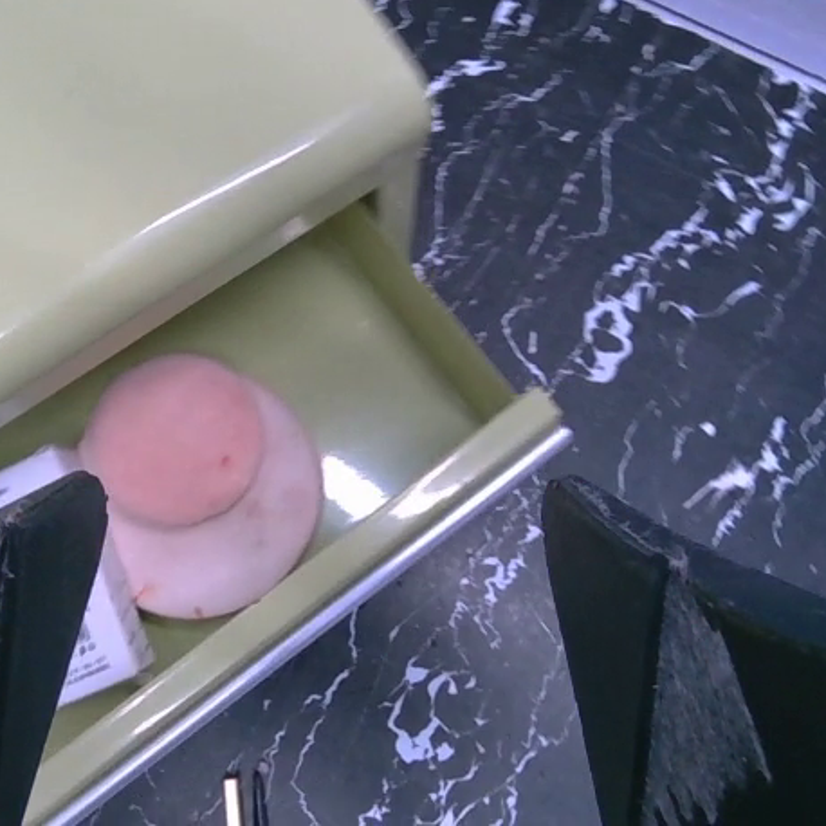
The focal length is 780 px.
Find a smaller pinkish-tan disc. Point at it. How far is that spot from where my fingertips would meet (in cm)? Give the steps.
Where the fingertips would meet: at (318, 493), depth ≈ 14.9 cm
Smaller pinkish-tan disc: at (170, 448), depth ≈ 26.0 cm
Forward = object depth - fingertip depth = 26.0 - 14.9 = 11.1 cm
Right of the fingertips ≈ -5.5 cm
Down from the fingertips ≈ -0.2 cm
Distance = √(forward² + right² + down²) = √(11.1² + (-5.5)² + (-0.2)²) = 12.4 cm
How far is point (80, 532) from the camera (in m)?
0.136
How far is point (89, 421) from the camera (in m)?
0.279
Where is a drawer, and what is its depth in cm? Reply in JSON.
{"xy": [323, 321], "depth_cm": 29.3}
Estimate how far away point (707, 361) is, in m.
0.373
